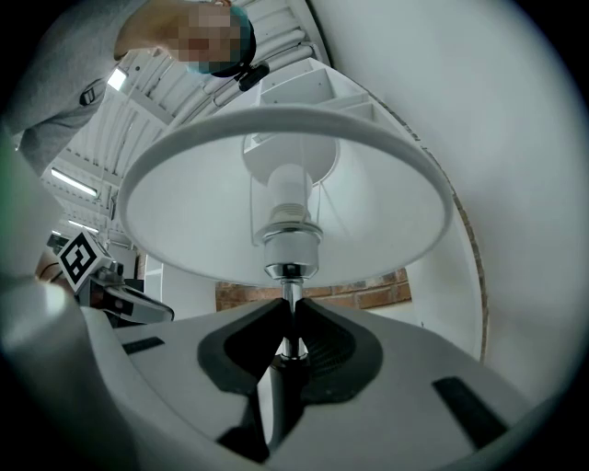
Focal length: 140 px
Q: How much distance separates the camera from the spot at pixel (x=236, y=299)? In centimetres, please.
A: 56.3
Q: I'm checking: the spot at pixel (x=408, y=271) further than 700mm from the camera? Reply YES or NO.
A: NO.
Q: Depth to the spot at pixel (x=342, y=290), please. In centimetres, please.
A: 41.8
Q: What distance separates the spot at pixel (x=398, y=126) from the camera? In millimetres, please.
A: 174
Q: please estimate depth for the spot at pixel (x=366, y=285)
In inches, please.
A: 15.5
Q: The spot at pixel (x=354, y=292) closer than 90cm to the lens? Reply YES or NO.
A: YES.
